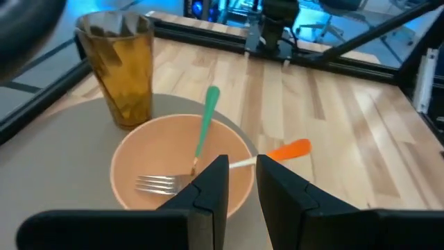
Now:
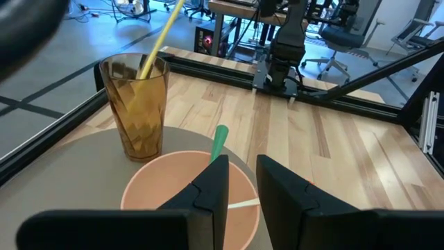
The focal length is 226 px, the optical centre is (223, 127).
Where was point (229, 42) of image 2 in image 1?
[220, 9]
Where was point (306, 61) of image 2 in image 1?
[301, 27]
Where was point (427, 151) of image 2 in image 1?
[421, 110]
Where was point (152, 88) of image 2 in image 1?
[137, 51]
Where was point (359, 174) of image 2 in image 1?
[354, 135]
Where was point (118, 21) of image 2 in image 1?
out of view
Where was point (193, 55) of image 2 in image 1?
[181, 19]
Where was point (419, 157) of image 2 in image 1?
[413, 117]
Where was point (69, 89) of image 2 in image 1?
[53, 64]
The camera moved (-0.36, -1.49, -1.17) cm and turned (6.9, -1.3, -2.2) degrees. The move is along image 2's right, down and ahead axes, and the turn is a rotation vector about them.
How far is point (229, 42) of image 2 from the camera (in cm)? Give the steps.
In image 1: (220, 9)
Lens distortion: small
Without the rotation = (220, 9) rotated by (-6.9, 1.3, 2.2) degrees = (229, 42)
Parallax in x = 229 − 229 = 0 px, too small to triangulate
Estimated depth ≈ 291.1 cm
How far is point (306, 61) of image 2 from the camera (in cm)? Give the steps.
In image 1: (301, 27)
Lens distortion: small
Without the rotation = (301, 27) rotated by (-6.9, 1.3, 2.2) degrees = (306, 60)
Parallax in y = 60 − 61 = -1 px, too small to triangulate
Estimated depth ≈ 325.5 cm
